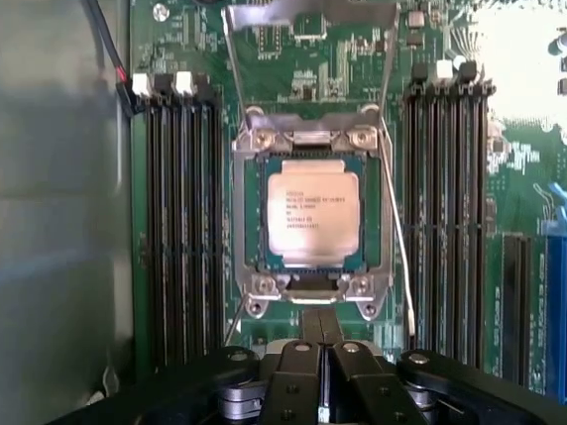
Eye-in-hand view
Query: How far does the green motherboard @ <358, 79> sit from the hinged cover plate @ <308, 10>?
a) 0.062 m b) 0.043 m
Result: a
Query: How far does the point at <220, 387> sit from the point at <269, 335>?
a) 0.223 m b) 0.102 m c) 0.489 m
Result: b
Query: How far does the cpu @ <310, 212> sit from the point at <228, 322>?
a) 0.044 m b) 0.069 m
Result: b
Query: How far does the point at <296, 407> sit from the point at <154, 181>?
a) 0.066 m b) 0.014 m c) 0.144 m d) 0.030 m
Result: c
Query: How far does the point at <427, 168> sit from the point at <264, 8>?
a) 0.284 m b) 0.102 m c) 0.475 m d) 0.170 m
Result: b
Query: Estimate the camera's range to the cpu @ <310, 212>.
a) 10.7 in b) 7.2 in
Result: b
